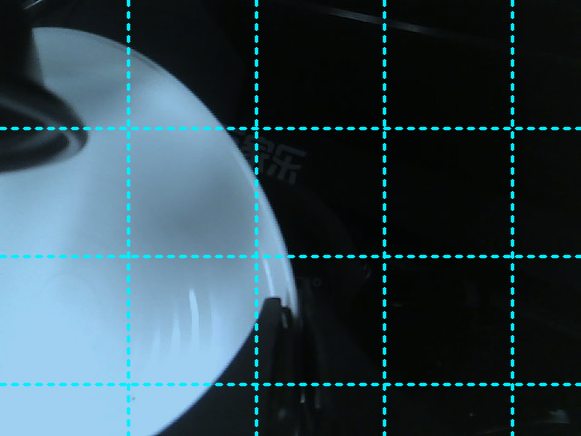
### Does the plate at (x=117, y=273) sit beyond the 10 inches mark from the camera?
nope

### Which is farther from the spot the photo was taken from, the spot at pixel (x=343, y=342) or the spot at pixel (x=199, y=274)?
the spot at pixel (x=199, y=274)

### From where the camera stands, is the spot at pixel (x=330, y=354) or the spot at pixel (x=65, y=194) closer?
the spot at pixel (x=330, y=354)

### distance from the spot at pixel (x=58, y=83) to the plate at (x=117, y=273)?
2.5 inches

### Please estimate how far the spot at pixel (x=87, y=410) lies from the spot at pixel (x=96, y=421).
0.2 inches

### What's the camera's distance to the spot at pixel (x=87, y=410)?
5.9 inches

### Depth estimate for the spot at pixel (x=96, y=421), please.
5.9 inches

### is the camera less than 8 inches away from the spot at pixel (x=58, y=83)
yep

